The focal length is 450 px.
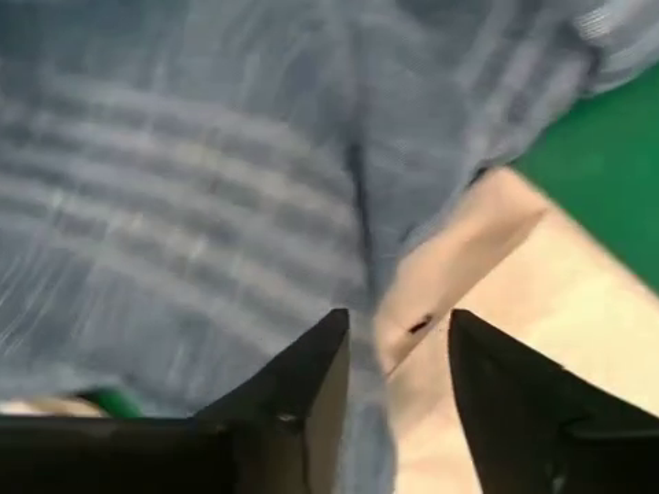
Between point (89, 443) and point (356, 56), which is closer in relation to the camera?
point (89, 443)

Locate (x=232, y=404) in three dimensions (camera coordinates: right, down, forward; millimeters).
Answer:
(-13, 22, 62)

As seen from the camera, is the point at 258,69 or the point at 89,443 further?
the point at 258,69

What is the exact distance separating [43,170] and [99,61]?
54mm

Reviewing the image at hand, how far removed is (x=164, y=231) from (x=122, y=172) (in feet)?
0.104

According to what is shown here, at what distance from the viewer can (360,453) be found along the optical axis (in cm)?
19.0

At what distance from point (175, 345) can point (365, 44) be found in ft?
0.515

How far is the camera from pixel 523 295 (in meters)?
0.183

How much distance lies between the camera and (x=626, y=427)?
5.3 centimetres

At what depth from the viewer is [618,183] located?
180 mm

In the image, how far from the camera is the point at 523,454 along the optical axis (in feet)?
0.216

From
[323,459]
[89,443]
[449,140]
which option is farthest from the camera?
[449,140]

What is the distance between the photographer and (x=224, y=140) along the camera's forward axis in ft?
0.630

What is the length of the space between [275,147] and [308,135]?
0.59 inches

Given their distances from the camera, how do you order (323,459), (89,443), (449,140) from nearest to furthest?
(89,443) → (323,459) → (449,140)

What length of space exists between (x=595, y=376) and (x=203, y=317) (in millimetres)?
168

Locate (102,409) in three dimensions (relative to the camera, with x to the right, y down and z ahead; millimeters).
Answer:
(-109, 79, 216)

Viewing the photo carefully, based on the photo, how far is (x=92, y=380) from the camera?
8.04 inches

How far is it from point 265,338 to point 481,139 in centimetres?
12.6

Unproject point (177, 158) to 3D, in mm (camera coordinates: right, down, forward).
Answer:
(-65, -38, 194)

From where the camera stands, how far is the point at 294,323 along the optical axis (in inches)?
7.78

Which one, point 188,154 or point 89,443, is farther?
point 188,154

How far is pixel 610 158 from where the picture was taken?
0.594ft
